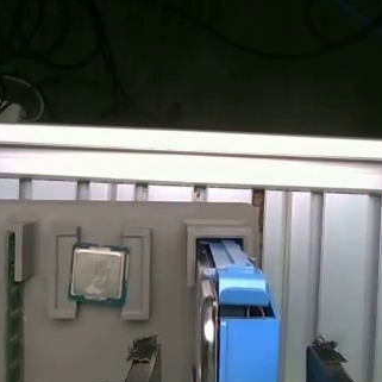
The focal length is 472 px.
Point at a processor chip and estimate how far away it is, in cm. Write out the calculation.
Position in the image: (98, 273)
Edges: (70, 271), (126, 276)
Apparent span = √((126 - 70)² + (276 - 271)²) = 56 px
Real span ≈ 3.6 cm
Distance from the camera = focal length × real span / apparent span = 472 × 3.6 / 56 = 30.3 cm
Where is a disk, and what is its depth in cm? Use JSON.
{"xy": [243, 342], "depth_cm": 16.0}
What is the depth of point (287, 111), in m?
1.143
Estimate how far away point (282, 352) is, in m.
0.317
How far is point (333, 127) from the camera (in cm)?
114.5
